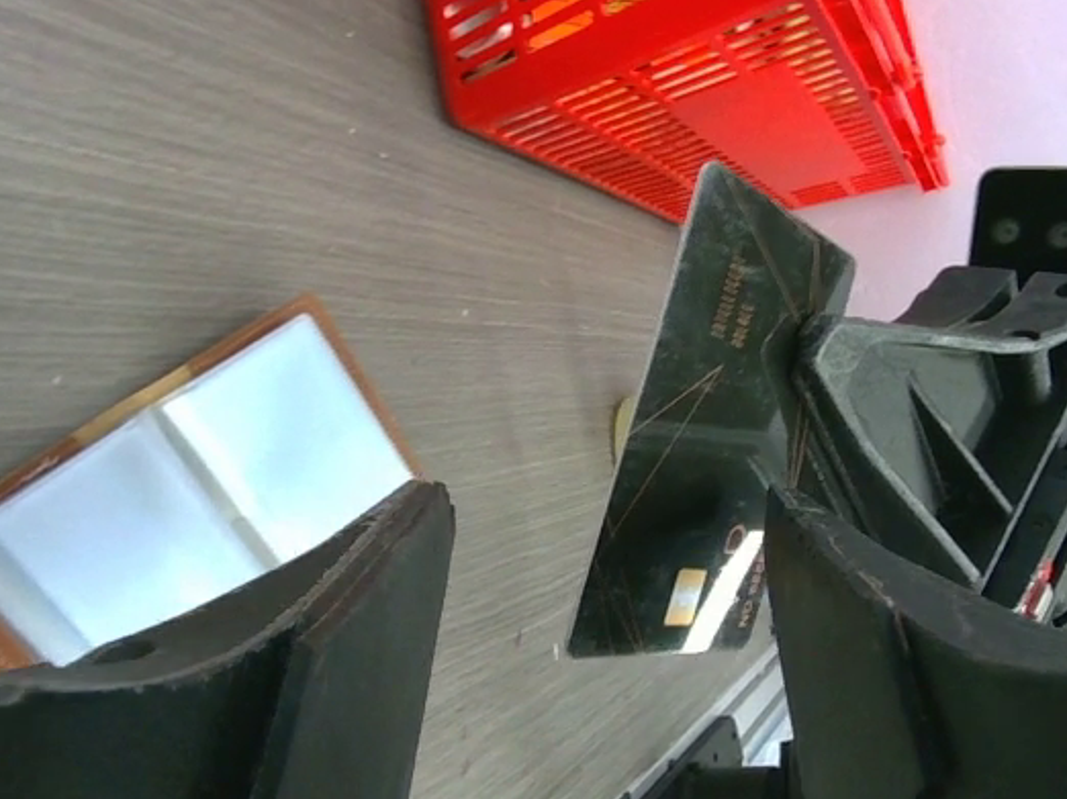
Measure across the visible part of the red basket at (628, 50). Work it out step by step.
Real size ≈ 26.6 cm
Opposite edges: (440, 68), (918, 68)
Size in pixels = 918 - 440 = 478 px
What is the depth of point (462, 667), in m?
0.38
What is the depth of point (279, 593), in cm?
9.3
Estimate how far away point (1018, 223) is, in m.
0.26
